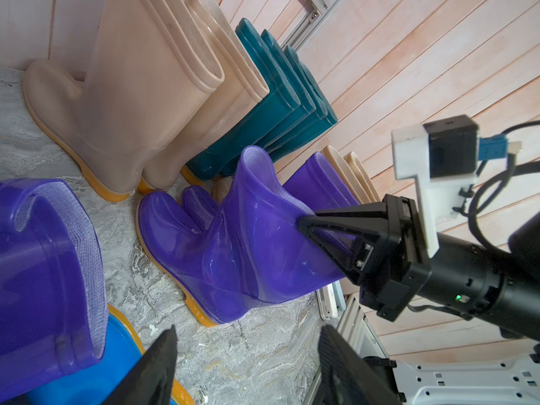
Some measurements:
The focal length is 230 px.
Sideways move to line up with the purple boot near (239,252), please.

left by 1.1 cm

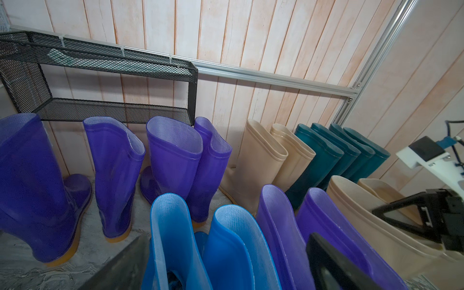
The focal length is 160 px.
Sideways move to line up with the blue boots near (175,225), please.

left by 6.9 cm

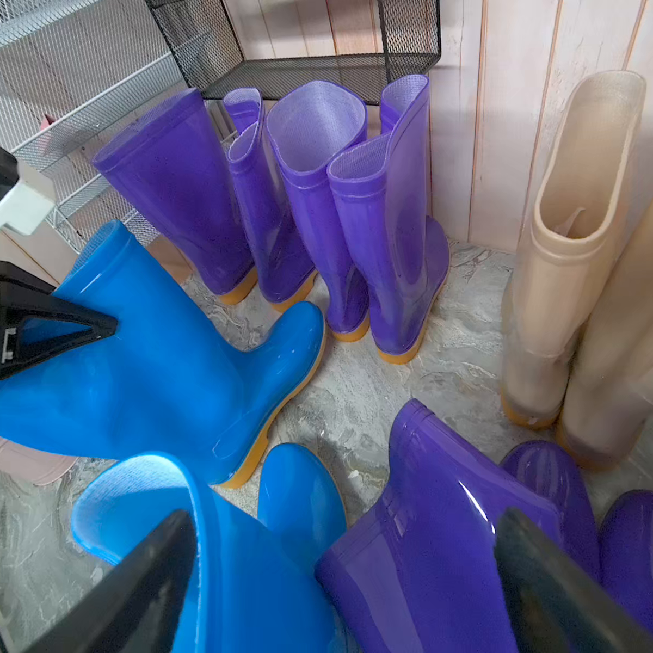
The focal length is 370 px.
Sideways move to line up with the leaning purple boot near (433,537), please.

right by 5.8 cm

